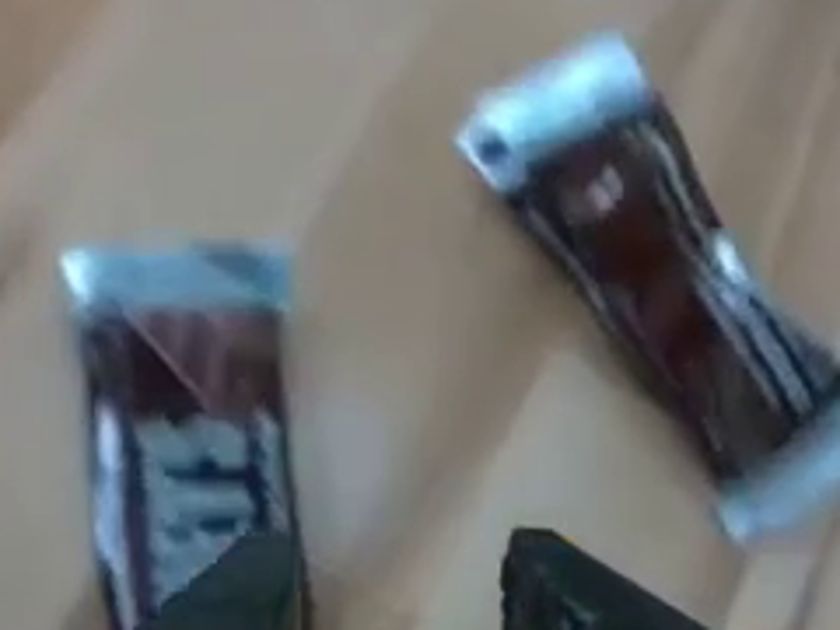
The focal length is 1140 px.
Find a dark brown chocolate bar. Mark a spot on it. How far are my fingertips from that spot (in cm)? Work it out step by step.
Where the fingertips would meet: pixel (414, 588), depth ≈ 11.0 cm
Dark brown chocolate bar: pixel (568, 138), depth ≈ 17.7 cm
Ahead = object depth - fingertip depth = 17.7 - 11.0 = 6.7 cm
Right of the fingertips ≈ 3.0 cm
Down from the fingertips ≈ -5.8 cm
Distance = √(ahead² + right² + down²) = √(6.7² + 3.0² + (-5.8)²) = 9.4 cm
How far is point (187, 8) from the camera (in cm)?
18.0
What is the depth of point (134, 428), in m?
0.15
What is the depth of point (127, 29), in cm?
17.7
